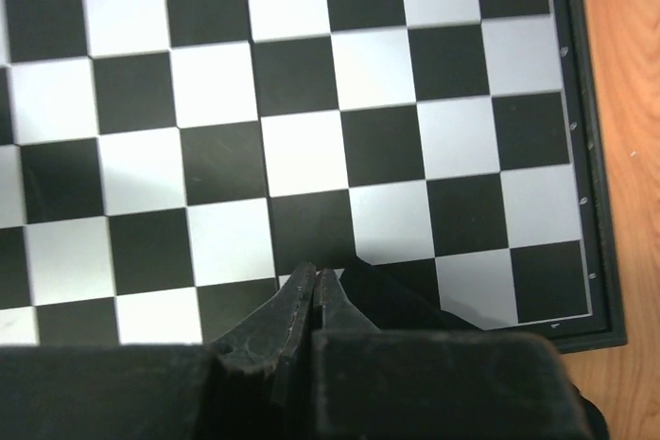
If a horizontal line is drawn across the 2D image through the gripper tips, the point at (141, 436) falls below it.
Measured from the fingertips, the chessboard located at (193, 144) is 8.4 cm away.
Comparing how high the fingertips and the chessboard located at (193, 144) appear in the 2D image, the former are lower.
